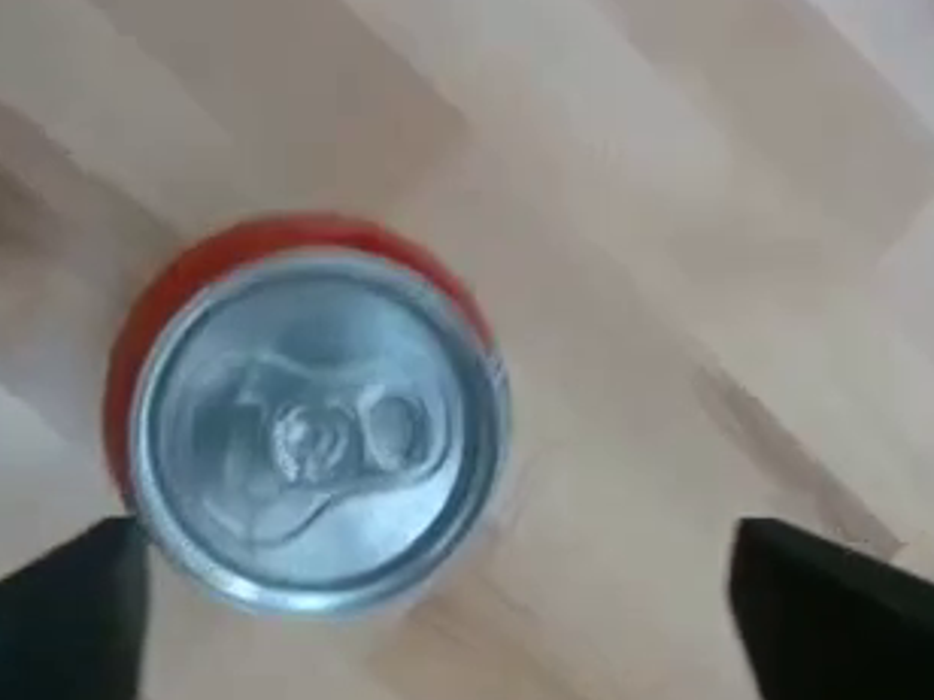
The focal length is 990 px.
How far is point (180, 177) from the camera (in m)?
0.25
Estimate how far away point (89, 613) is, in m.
0.08
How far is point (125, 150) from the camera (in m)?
0.25
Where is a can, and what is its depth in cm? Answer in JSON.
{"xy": [307, 377], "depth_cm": 14.0}
